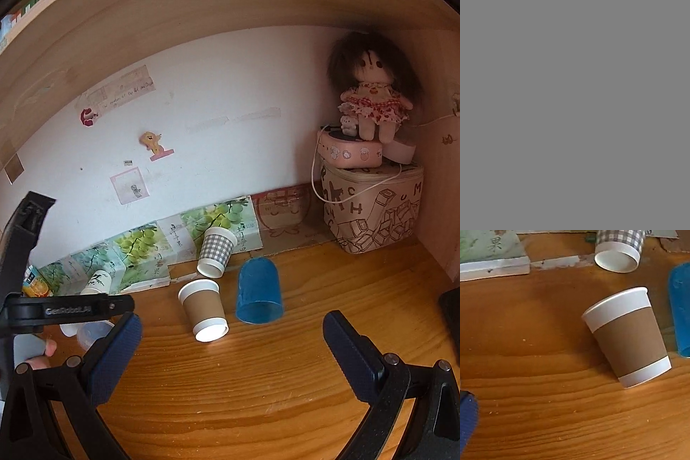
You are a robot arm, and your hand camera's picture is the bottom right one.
Determine the physical width of the brown cup at (630, 337). [millimeters] Number only. 59
Measure the brown cup at (630, 337) for me, longest side. [millimeters] Number only. 83
